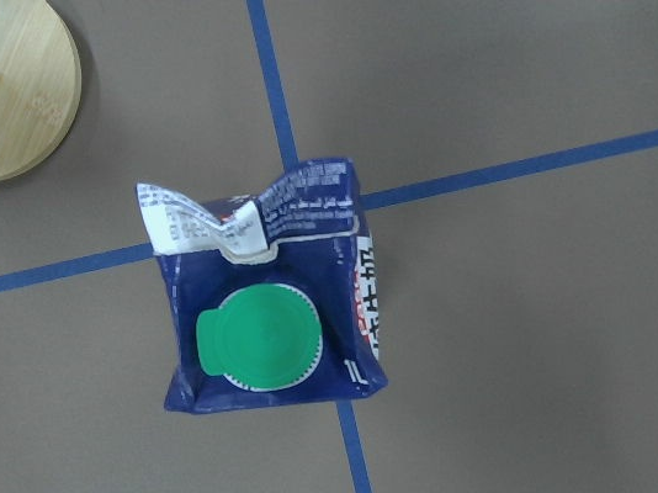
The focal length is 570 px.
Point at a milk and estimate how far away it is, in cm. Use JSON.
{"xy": [270, 308], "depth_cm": 16.9}
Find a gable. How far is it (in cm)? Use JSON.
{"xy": [253, 216], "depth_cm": 16.2}
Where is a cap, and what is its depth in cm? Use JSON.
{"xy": [258, 340], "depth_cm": 16.8}
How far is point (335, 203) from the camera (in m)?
0.163
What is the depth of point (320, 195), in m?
0.164
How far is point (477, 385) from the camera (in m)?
0.365
